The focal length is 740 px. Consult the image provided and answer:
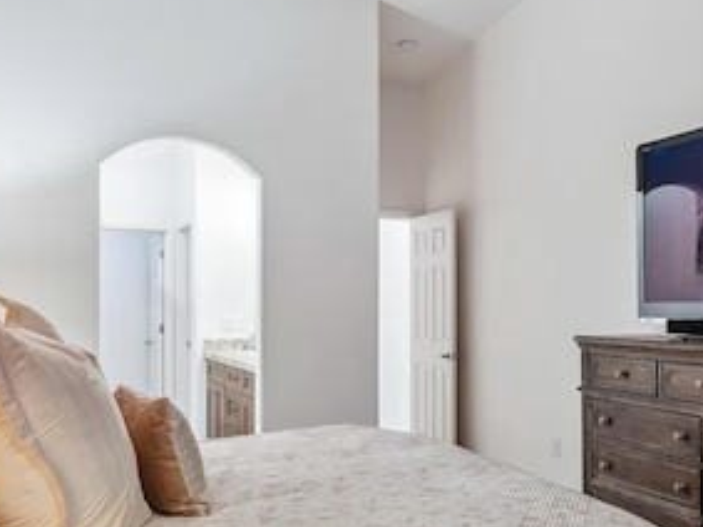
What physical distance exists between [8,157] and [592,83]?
306 cm

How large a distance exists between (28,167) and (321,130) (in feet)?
5.15

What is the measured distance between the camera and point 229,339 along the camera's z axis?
617 cm

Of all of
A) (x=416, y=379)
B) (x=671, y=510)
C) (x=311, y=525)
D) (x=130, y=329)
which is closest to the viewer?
(x=311, y=525)

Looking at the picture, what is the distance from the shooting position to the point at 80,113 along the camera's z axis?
403cm

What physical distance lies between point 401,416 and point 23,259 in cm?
369

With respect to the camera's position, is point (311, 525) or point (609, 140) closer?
point (311, 525)

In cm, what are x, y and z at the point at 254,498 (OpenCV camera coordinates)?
(-21, 54, 172)

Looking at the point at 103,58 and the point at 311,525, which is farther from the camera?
the point at 103,58

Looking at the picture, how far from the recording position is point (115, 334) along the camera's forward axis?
694 centimetres

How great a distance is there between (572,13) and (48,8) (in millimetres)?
2807

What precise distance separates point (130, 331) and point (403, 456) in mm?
5396

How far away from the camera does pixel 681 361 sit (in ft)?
8.65

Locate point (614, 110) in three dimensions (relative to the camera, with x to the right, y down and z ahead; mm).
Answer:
(1413, -813, 3816)

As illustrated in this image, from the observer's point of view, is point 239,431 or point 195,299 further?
point 195,299

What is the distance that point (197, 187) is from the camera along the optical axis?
6095 mm

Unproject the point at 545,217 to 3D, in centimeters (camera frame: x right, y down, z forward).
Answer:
(120, -28, 440)

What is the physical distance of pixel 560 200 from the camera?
13.9ft

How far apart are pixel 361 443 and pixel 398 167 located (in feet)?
13.3

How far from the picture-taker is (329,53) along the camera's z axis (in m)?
4.54

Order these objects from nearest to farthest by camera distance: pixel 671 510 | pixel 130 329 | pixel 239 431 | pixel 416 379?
pixel 671 510 → pixel 239 431 → pixel 416 379 → pixel 130 329

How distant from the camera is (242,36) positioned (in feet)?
14.3

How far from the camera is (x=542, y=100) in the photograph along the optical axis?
4478mm
